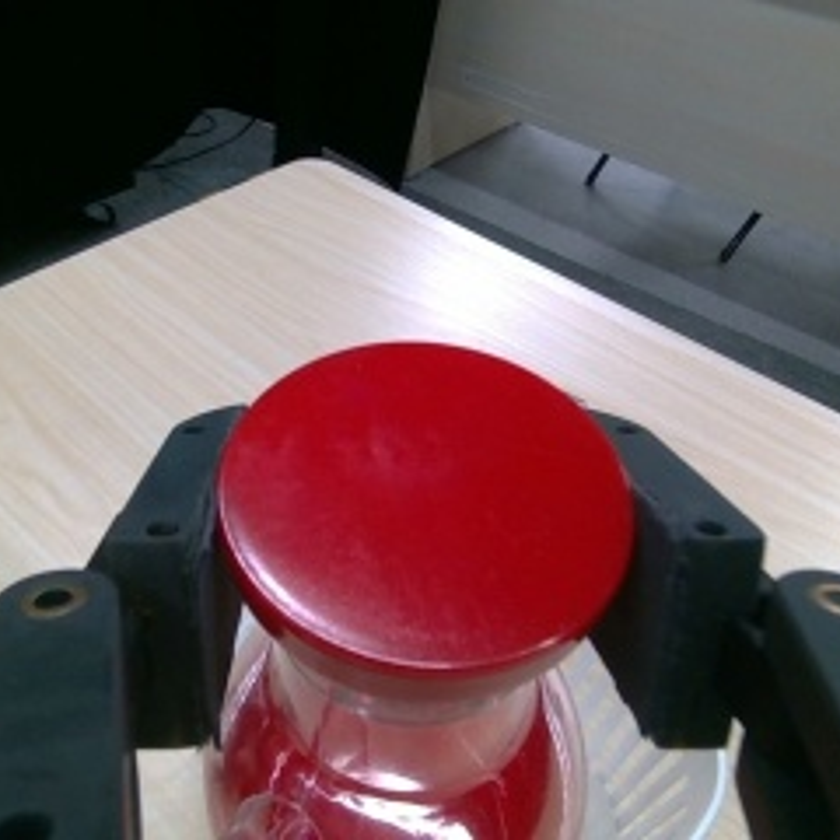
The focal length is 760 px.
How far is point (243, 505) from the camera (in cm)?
7.0
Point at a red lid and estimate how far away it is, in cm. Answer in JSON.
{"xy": [425, 509], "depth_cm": 6.9}
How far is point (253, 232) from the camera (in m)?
0.552
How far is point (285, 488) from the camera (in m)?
0.071
